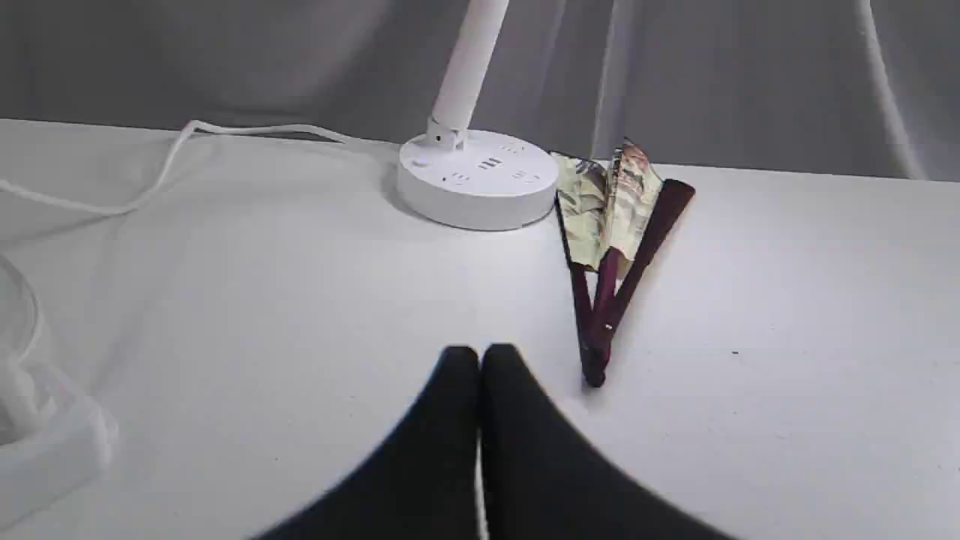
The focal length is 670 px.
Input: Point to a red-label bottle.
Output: I can't spot any red-label bottle.
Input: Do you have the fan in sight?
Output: yes
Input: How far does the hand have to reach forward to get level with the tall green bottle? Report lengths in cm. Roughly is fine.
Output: I don't see any tall green bottle in this image.
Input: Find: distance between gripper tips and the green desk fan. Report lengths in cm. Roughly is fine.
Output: I don't see the green desk fan anywhere in the frame.
